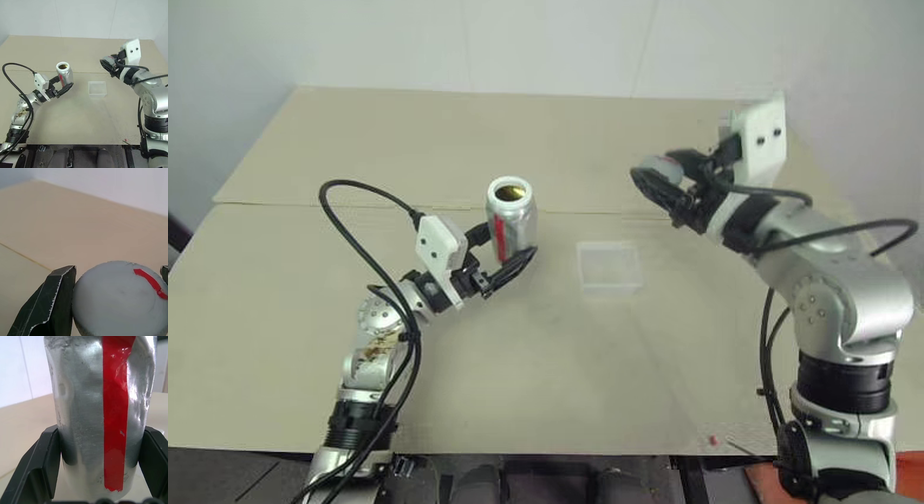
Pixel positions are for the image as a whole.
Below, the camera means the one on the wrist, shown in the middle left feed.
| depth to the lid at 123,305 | 3.0 inches |
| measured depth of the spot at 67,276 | 3.2 inches |
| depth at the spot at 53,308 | 2.5 inches |
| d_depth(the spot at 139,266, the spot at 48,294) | 1.0 inches |
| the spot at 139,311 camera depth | 2.9 inches |
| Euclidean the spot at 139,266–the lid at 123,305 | 1.0 inches |
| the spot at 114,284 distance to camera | 3.3 inches |
